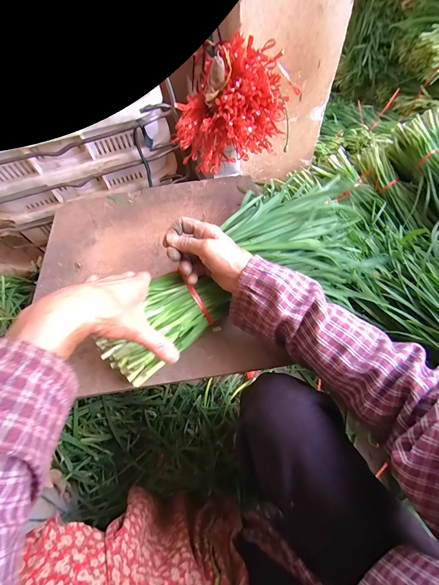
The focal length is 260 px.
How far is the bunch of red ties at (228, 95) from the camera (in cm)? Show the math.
Edges: (237, 31), (237, 160)
Physical size ≈ 26.5 cm
Size in the image = 160 - 31 = 129 px
Depth = focal length * physical size / size in the image = 260 * 26.5 / 129 = 53.4 cm
